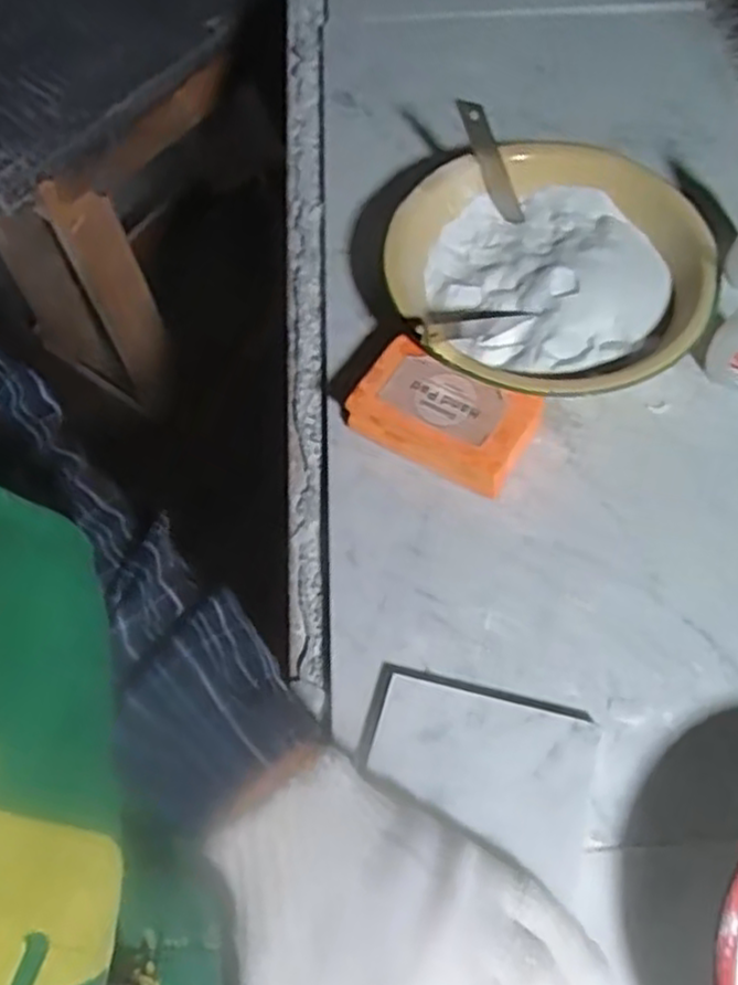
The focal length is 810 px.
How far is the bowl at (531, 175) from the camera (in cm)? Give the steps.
Edges: (383, 268), (717, 268)
Physical size ≈ 20.2 cm
Size in pixels = 717 - 383 = 334 px
Distance from the camera = focal length × physical size / size in pixels = 810 × 20.2 / 334 = 49.0 cm
